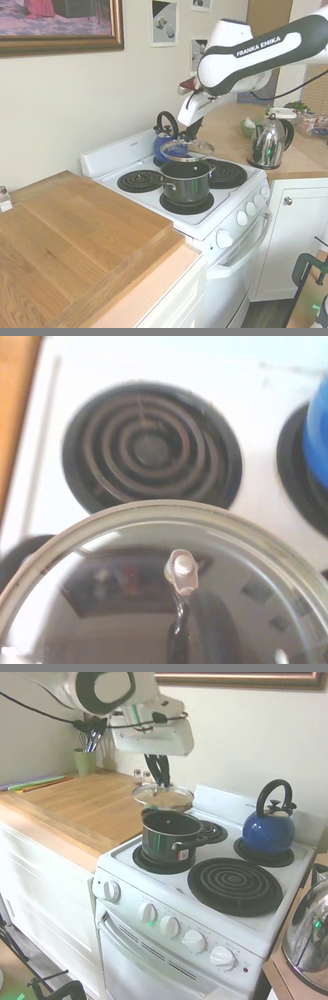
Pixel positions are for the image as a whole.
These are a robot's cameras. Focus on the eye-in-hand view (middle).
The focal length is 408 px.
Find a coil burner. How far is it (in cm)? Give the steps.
Location: (152, 445)
Edge pixels: (63, 450), (237, 444)
Span in the image = √((237 - 63)² + (450 - 444)²) = 174 px
Actual span ≈ 18.0 cm
Depth = focal length × actual span / span in the image = 408 × 18.0 / 174 = 42.2 cm
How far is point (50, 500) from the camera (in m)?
0.391
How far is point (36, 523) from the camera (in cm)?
38.2
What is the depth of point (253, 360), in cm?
48.2
